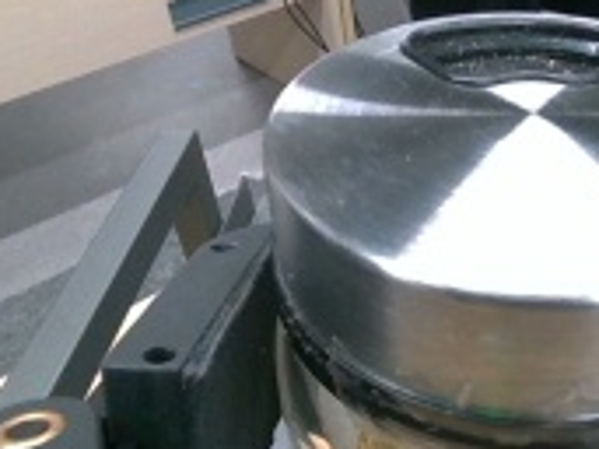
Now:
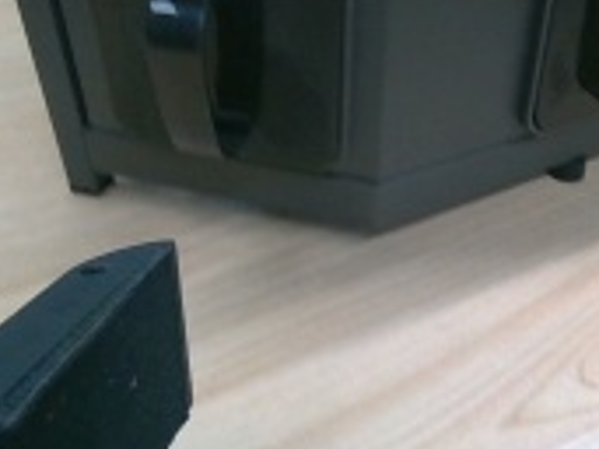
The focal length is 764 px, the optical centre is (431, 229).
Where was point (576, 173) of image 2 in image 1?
out of view
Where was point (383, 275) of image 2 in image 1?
out of view
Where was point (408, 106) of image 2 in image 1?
out of view
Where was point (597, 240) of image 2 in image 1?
out of view
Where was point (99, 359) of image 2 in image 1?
on the gripper
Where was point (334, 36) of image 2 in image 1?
out of view
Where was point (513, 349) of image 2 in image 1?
out of view
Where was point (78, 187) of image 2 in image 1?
out of view
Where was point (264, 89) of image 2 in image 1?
out of view
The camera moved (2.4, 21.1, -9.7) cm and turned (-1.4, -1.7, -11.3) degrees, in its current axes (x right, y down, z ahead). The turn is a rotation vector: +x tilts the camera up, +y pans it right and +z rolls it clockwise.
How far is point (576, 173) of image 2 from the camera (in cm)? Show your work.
Same point in image 1: out of view, so can't triangulate
Depth ≈ 30.9 cm
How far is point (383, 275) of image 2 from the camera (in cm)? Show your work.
Same point in image 1: out of view, so can't triangulate
Depth ≈ 25.9 cm
